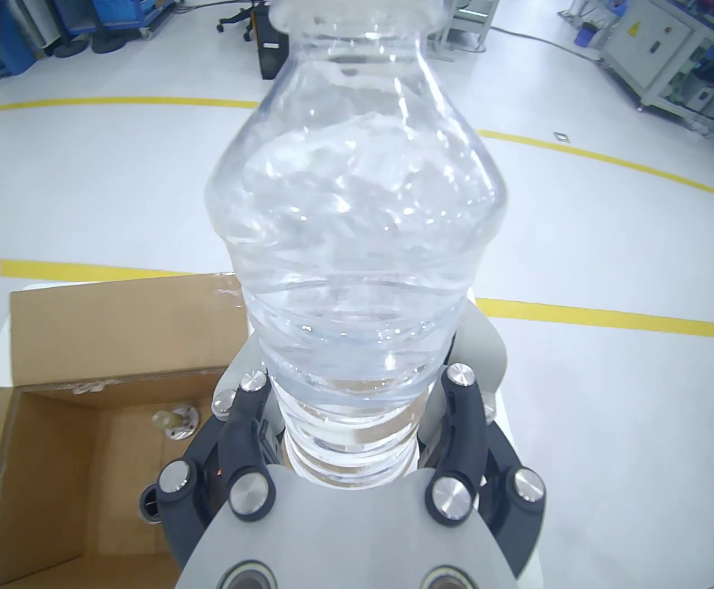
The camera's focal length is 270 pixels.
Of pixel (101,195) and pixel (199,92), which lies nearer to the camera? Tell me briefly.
In the depth comparison of pixel (101,195) and pixel (199,92), the closer one is pixel (101,195).

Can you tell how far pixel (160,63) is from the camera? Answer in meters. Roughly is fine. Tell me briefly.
The distance from the camera to pixel (160,63) is 2.0 m.

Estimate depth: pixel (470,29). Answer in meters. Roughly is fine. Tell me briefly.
From the viewpoint of this photo, pixel (470,29) is 2.6 m away.

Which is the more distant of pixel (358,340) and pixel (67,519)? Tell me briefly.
Between pixel (358,340) and pixel (67,519), the greater distance from the camera belongs to pixel (67,519).

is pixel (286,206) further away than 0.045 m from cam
yes

